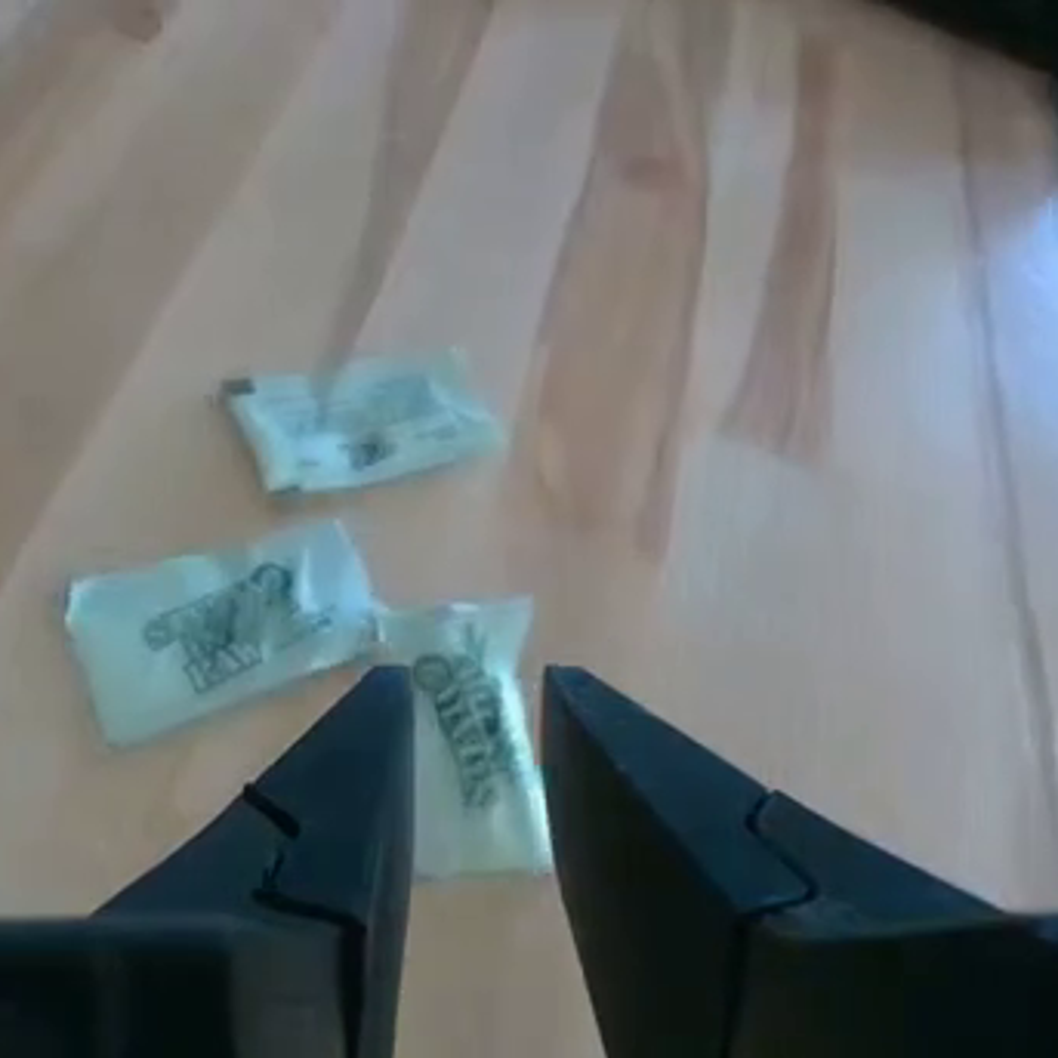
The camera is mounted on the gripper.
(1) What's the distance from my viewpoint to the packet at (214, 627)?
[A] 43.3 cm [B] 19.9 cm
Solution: [B]
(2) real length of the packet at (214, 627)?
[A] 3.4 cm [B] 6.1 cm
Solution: [B]
